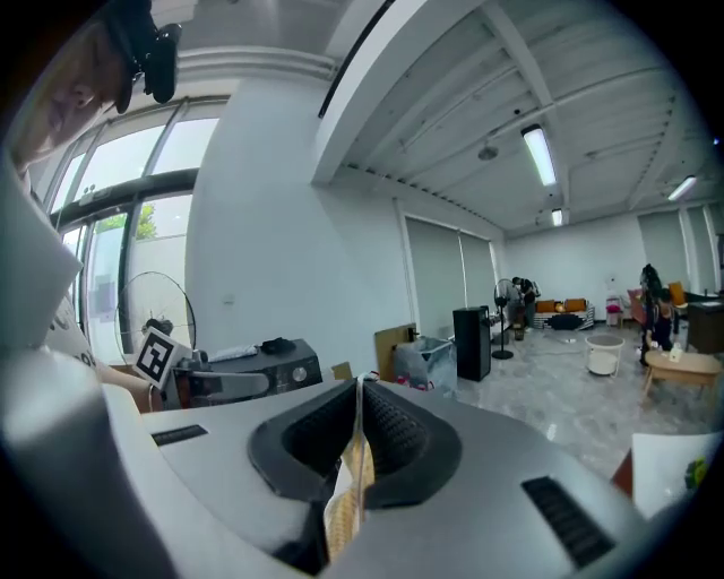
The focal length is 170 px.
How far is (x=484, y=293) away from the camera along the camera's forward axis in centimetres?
368.1

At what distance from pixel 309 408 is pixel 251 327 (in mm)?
1537

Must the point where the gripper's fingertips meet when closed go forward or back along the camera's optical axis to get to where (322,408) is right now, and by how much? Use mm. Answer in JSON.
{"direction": "back", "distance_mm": 31}

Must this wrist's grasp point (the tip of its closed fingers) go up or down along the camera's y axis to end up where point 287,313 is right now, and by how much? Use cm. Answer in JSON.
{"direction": "down", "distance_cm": 11.3}

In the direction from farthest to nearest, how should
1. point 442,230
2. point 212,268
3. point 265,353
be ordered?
point 442,230, point 212,268, point 265,353

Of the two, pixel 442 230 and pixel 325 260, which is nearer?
pixel 325 260

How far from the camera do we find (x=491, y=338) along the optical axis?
347.5cm

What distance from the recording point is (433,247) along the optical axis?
109.23 inches

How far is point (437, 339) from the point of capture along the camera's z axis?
1.911 meters

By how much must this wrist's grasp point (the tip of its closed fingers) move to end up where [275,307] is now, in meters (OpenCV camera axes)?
(-0.760, 0.051, 1.293)

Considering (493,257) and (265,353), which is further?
(493,257)

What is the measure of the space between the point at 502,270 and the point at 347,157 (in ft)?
16.380

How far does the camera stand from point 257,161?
133.8 cm

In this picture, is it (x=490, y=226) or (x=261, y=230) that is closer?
(x=261, y=230)

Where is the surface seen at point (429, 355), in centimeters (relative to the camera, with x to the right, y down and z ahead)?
(62.4, 57.3, 151.4)

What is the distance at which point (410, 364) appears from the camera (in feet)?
5.465

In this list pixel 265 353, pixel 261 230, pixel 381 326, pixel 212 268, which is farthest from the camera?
pixel 381 326

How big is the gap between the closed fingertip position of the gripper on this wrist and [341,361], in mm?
1679

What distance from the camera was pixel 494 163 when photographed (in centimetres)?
155.3

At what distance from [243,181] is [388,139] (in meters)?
1.487

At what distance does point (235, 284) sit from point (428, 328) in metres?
2.530

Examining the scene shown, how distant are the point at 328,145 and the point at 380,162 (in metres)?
0.811

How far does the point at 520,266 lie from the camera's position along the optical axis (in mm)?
3861

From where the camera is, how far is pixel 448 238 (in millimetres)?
3047

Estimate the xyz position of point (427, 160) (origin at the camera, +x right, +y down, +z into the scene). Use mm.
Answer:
(755, -1604, 1650)

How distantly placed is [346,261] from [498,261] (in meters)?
4.691

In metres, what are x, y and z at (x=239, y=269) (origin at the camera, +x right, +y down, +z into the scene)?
(-1.055, -0.217, 1.264)
